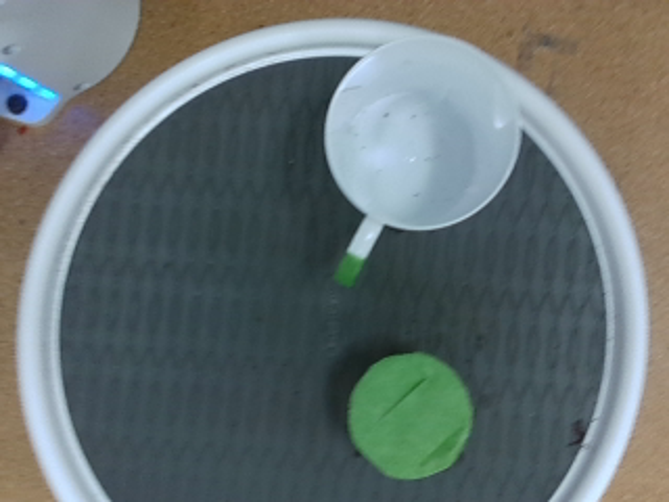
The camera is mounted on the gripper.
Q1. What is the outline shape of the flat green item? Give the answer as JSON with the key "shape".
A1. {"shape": "round"}

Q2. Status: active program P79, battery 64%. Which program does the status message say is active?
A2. Program P79

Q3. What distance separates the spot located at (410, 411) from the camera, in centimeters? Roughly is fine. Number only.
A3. 28

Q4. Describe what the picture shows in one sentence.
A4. A white cup with a green-tipped handle and a round green object are on a round dark surface with a white rim, with part of a white device with blue lights at the corner.

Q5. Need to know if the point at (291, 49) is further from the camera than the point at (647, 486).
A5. No

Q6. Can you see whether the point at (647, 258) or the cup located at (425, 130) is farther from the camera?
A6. point at (647, 258)

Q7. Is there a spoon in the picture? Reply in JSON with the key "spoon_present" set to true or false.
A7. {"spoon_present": false}

